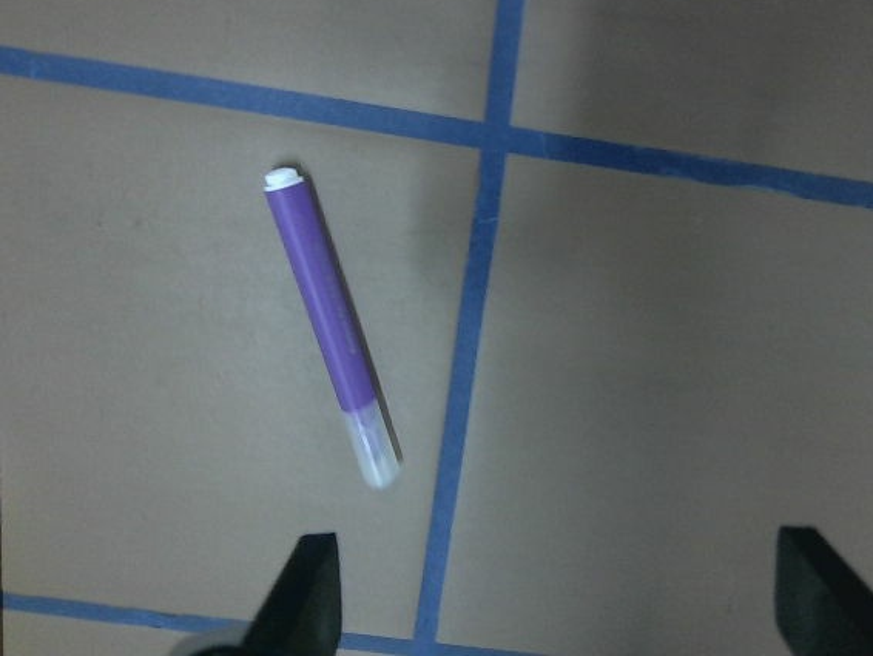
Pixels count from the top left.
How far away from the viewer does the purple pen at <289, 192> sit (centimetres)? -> 26.6
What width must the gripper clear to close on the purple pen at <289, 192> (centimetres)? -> 1.7
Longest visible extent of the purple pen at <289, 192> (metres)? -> 0.139
